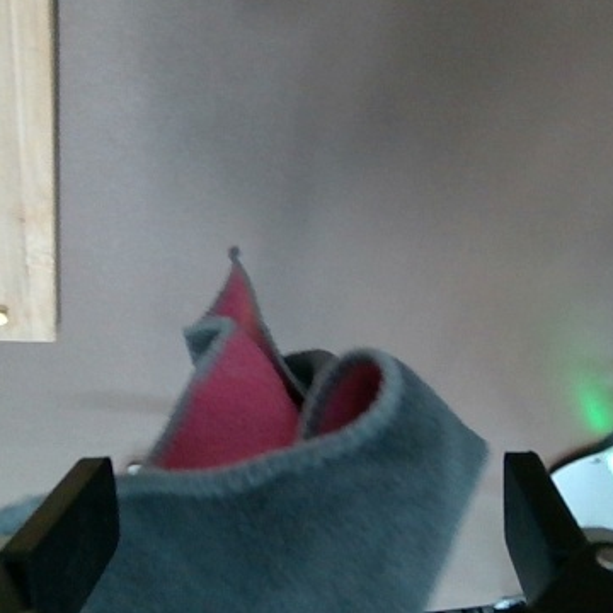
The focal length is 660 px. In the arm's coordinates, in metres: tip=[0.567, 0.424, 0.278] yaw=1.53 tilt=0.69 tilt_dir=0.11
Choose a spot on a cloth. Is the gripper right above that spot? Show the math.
Cloth: at (302, 492)
Where the gripper would land: (312, 459)
Offset right in the image: about -0.004 m
Offset up in the image: about -0.006 m
Image right, in the arm's axes = (cos(yaw), sin(yaw)) = (cos(1.53), sin(1.53)) = (0.041, 0.999)
Image up, in the arm's axes = (-sin(yaw), cos(yaw)) = (-0.999, 0.041)
Move = offset right * image right + offset up * image up = -0.004 * (0.041, 0.999) + (-0.006) * (-0.999, 0.041) = (0.006, -0.004) m
Goal = tip + move = (0.567, 0.424) + (0.006, -0.004) = (0.573, 0.420) m
Length of the move = sqrt(0.006^2 + (-0.004)^2) = 0.007 m
Lined up (within 0.02 m)? 0.007 < 0.02, so yes
